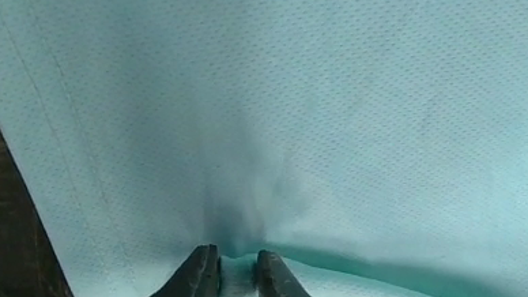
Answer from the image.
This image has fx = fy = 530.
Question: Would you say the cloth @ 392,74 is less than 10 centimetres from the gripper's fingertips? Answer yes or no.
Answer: Yes.

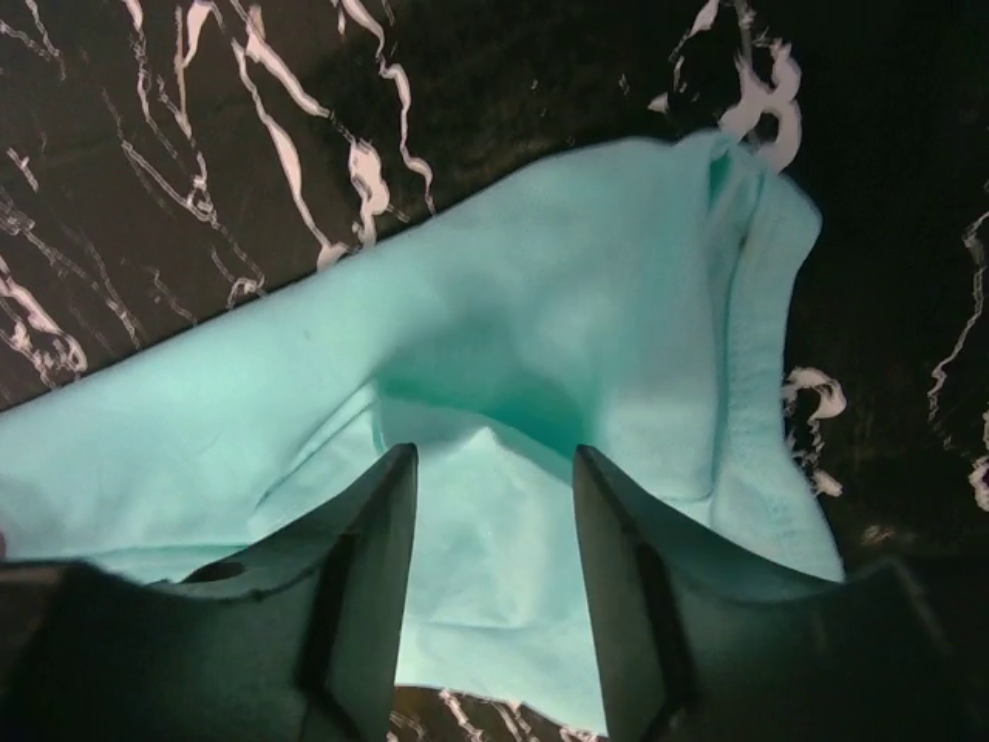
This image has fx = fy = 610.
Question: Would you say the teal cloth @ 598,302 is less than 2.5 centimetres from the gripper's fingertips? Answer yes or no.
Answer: No.

